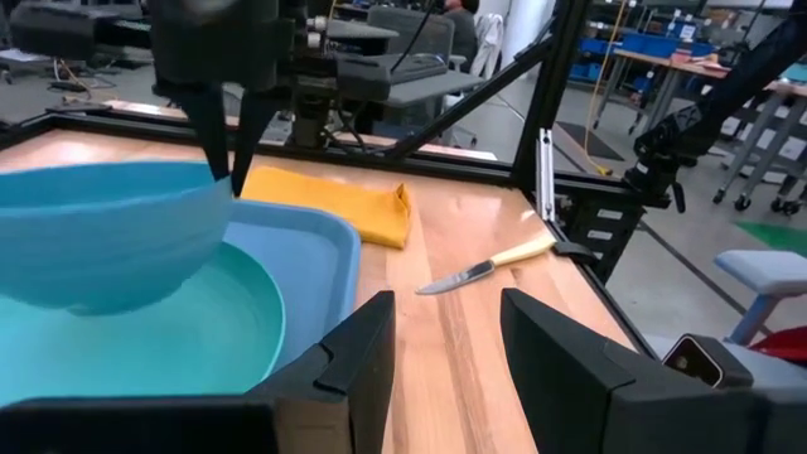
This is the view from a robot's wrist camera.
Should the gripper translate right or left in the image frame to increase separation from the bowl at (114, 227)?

right

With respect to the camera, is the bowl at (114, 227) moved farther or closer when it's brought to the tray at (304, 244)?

farther

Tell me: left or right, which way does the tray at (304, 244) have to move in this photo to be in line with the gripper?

right

